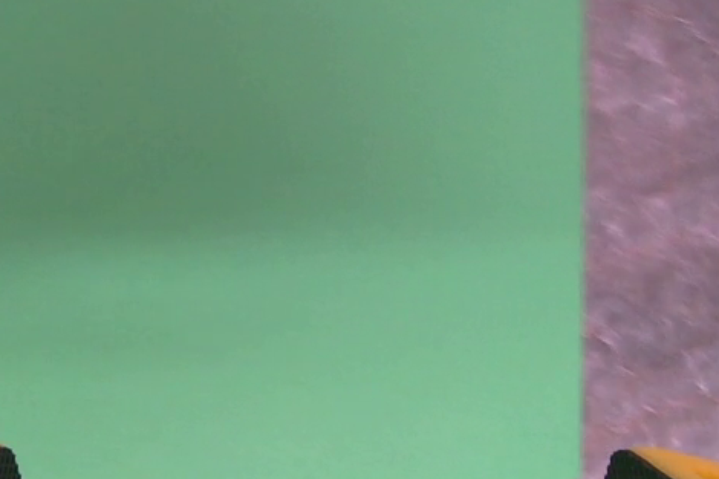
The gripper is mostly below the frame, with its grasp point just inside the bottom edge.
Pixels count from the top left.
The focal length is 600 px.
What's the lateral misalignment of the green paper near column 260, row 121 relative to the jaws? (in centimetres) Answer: left: 1.5 cm
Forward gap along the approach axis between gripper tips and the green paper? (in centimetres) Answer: 9.8 cm
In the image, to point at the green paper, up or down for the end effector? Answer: up
